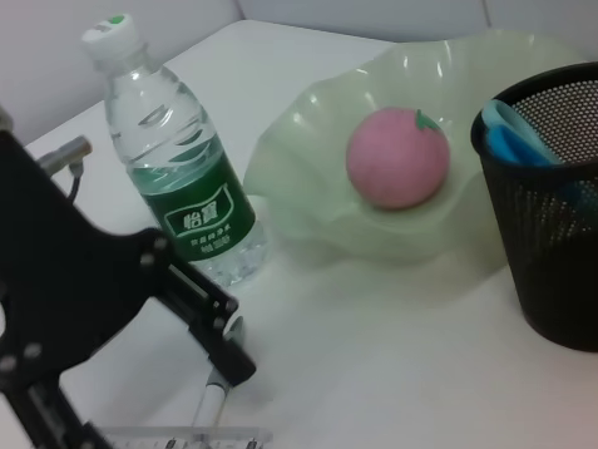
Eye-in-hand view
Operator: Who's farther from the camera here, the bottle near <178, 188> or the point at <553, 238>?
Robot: the bottle near <178, 188>
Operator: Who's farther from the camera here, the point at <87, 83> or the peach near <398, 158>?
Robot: the point at <87, 83>
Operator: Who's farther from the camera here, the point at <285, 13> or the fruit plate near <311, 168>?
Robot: the point at <285, 13>
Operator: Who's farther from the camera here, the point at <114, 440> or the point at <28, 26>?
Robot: the point at <28, 26>
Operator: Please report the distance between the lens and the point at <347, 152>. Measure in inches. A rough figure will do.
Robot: 19 in
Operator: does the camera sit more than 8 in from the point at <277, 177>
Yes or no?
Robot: yes
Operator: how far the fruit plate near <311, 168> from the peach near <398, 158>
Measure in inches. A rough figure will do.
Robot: 3 in
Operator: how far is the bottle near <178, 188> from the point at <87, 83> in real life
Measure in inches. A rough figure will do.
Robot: 19 in
